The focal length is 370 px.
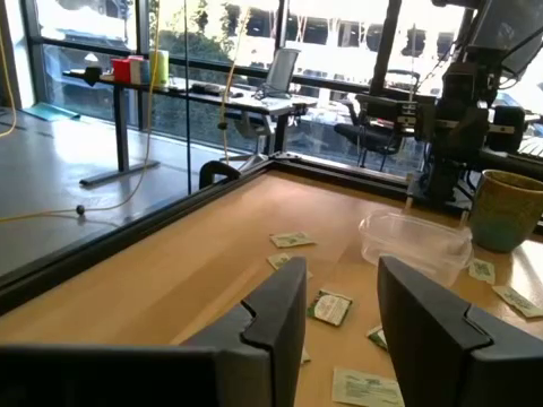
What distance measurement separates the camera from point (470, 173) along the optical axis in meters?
0.700

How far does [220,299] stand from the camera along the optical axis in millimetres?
395

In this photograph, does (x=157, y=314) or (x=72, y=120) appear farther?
(x=72, y=120)

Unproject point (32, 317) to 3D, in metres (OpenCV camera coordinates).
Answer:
(-0.216, 0.104, 0.346)

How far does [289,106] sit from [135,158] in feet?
5.383

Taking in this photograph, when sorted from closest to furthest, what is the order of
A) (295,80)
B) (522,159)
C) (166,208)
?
1. (166,208)
2. (522,159)
3. (295,80)

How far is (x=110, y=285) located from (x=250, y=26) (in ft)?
10.033

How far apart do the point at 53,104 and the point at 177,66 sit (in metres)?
1.727

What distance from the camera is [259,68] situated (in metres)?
3.102

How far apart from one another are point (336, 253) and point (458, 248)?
168mm

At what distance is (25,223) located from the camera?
2.089 m

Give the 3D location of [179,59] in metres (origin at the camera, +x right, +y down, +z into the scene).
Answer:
(-0.819, -1.295, 3.361)

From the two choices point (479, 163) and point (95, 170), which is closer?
point (479, 163)

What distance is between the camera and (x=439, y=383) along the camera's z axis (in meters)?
0.064

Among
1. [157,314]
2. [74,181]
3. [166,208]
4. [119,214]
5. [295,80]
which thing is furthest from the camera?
[295,80]

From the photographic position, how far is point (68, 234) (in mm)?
2020

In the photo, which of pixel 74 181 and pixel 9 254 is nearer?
pixel 9 254

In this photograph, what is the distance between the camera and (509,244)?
546 millimetres

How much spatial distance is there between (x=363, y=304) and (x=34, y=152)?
3.488m

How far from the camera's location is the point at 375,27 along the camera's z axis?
8.567 ft

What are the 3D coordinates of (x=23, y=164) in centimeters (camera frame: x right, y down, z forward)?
(-185.4, -29.2, 287.7)

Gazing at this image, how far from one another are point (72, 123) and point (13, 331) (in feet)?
14.415

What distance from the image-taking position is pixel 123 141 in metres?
2.833
